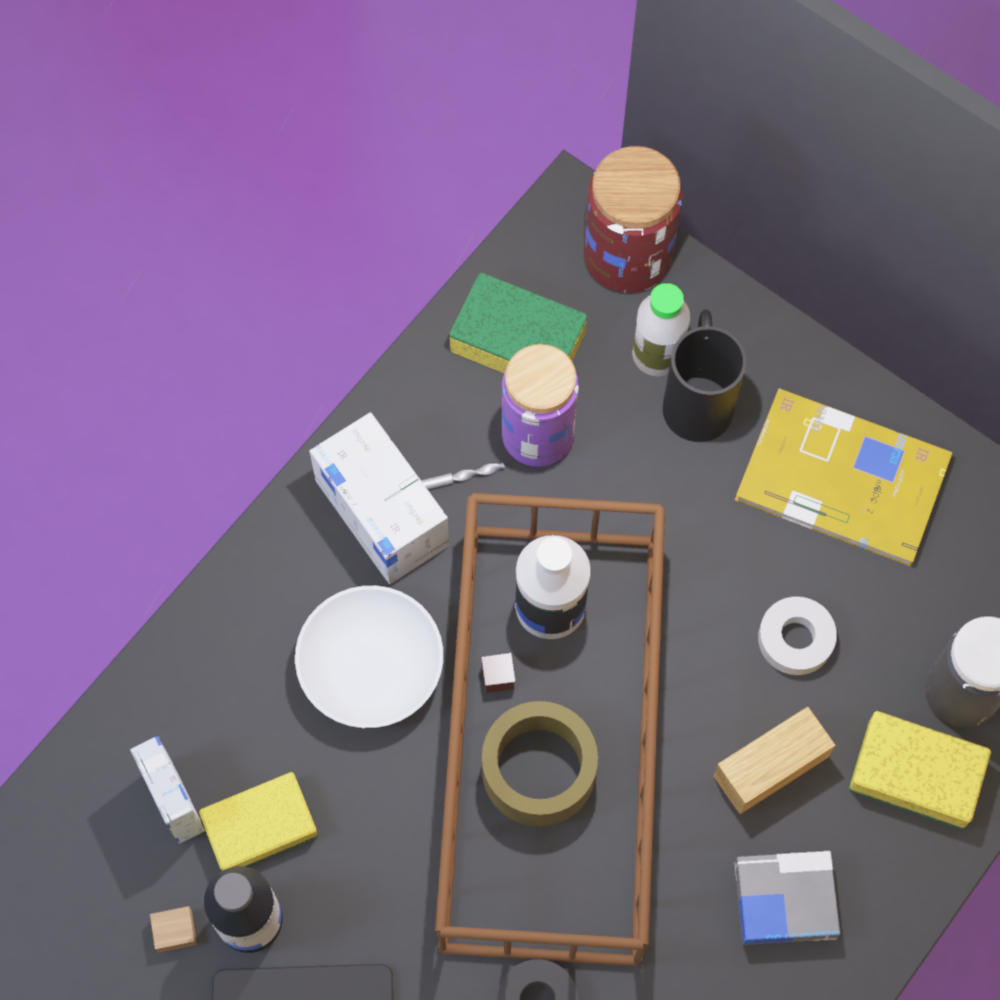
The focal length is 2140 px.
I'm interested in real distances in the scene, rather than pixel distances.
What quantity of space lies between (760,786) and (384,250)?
1155 mm

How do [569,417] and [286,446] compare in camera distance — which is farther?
[286,446]

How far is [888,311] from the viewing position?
2.281 metres

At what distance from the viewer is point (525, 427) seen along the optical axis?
1967 millimetres

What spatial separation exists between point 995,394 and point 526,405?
60.7 centimetres

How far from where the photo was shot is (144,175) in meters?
2.859

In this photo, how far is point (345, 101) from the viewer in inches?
114.21

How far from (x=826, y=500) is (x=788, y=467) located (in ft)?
0.158

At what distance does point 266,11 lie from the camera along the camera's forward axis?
2.952 meters

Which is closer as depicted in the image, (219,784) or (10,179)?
(219,784)

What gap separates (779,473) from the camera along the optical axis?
2040mm

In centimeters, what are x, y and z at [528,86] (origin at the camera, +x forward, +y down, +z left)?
(291.0, -56.2, -3.9)

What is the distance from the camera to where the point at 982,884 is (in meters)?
2.519

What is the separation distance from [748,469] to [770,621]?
0.155 m

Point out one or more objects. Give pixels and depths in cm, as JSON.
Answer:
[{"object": "box", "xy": [167, 790], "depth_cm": 185.4}, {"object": "sponge", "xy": [920, 770], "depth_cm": 191.5}]

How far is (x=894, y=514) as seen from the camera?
202.5 cm

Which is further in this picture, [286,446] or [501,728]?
[286,446]

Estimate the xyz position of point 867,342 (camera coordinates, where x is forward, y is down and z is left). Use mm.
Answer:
(2366, -174, -406)
